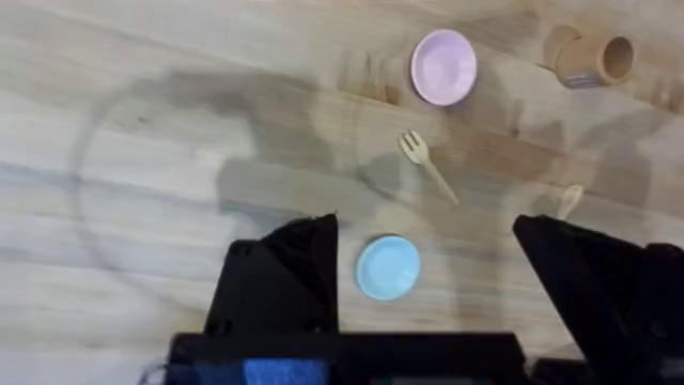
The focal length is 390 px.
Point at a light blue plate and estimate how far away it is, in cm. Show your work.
Pixel: (388, 265)
Endpoints: (387, 236), (387, 299)
Span in the image = 299 - 236 = 63 px
True span ≈ 7.8 cm
Distance from the camera = focal length * true span / span in the image = 390 * 7.8 / 63 = 48.3 cm
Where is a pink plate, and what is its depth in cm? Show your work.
Pixel: (442, 60)
Endpoints: (443, 30), (443, 105)
Span in the image = 105 - 30 = 75 px
True span ≈ 7.8 cm
Distance from the camera = focal length * true span / span in the image = 390 * 7.8 / 75 = 40.6 cm
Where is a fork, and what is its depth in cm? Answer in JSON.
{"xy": [412, 143], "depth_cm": 44.1}
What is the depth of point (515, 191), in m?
0.497
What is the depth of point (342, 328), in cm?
46.8
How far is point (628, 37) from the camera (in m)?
0.428
